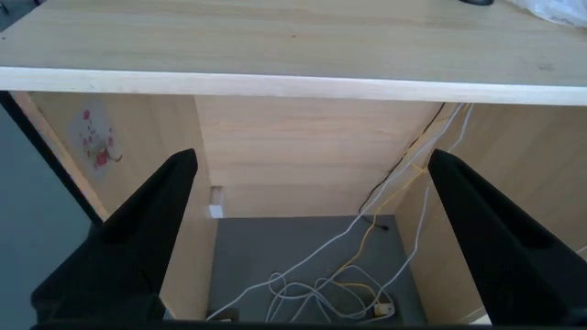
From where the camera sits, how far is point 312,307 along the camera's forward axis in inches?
40.32

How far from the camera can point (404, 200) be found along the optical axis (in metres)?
1.156

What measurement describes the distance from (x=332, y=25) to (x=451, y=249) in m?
0.855

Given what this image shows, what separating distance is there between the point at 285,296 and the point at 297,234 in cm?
23.4

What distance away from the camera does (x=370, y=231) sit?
1199 mm

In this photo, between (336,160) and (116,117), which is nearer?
(116,117)

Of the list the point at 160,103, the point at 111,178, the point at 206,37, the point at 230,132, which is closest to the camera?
the point at 206,37

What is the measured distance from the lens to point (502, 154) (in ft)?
2.329

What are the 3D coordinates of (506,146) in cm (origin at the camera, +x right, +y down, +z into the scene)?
(50.3, -6.0, 69.8)

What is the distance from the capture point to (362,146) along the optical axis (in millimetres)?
951

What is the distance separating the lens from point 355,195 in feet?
3.760

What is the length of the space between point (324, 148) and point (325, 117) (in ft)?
0.404

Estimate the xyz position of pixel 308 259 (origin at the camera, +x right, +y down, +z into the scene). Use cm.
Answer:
(6.0, 32.6, 111.1)

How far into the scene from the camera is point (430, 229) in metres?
0.999

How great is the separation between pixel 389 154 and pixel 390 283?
478 mm

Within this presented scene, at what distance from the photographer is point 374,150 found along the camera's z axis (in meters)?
0.969

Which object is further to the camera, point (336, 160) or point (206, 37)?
point (336, 160)

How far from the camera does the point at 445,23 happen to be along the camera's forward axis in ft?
0.962

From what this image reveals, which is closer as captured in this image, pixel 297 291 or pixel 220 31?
pixel 220 31

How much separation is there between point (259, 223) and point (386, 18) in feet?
3.230

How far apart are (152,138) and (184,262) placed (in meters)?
0.339

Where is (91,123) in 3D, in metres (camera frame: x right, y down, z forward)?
(-0.216, -0.052, 0.320)

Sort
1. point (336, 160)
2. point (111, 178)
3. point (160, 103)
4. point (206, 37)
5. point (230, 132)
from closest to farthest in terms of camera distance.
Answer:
point (206, 37), point (111, 178), point (160, 103), point (230, 132), point (336, 160)
